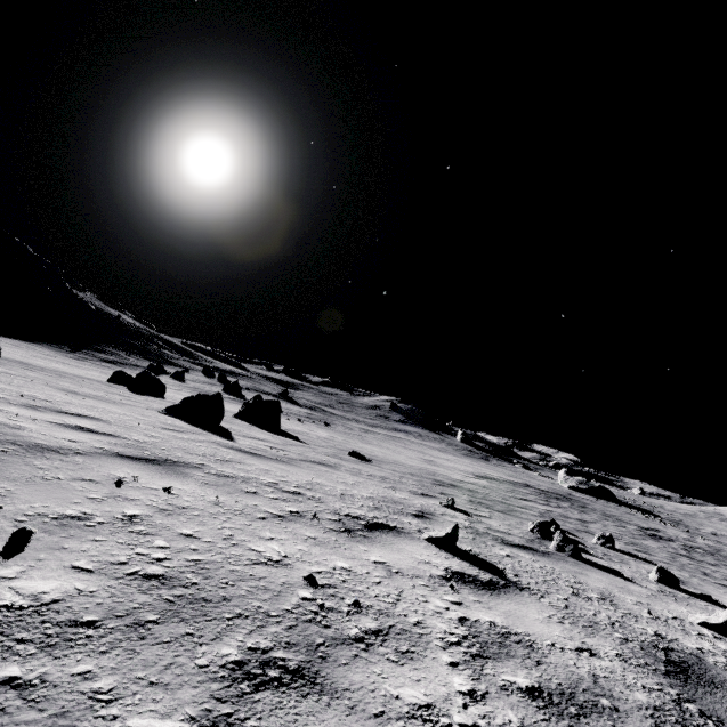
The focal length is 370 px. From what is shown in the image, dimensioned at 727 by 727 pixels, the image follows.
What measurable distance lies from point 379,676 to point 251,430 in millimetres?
9882

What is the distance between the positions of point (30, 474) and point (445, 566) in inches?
111

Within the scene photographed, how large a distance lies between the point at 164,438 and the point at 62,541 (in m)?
3.57

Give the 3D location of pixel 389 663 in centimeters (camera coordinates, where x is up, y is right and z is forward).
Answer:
(-111, 10, 133)

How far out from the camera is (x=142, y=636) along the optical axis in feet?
3.68

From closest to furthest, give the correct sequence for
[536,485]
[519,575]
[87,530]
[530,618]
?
[87,530] < [530,618] < [519,575] < [536,485]

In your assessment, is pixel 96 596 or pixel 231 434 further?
pixel 231 434

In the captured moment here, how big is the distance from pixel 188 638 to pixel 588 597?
10.7 ft

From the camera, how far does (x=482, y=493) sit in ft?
41.7

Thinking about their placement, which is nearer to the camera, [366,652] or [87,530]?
[366,652]

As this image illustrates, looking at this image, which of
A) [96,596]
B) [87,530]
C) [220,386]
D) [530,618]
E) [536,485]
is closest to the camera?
[96,596]

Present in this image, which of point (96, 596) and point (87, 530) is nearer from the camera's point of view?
point (96, 596)

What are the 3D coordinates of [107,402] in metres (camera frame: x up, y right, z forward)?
(-0.83, -5.07, 7.24)

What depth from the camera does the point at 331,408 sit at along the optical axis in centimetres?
7576

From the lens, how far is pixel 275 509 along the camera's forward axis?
2.96 metres

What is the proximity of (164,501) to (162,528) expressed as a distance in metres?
0.50

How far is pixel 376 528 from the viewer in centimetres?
328

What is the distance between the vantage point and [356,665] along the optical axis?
4.14 ft

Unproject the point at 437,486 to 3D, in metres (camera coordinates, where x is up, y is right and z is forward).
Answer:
(-3.49, 2.05, 10.08)

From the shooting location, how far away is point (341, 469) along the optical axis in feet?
23.9

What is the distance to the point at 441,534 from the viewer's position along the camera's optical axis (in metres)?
3.41

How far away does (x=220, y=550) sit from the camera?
6.16 feet

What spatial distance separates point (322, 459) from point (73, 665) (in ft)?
24.4
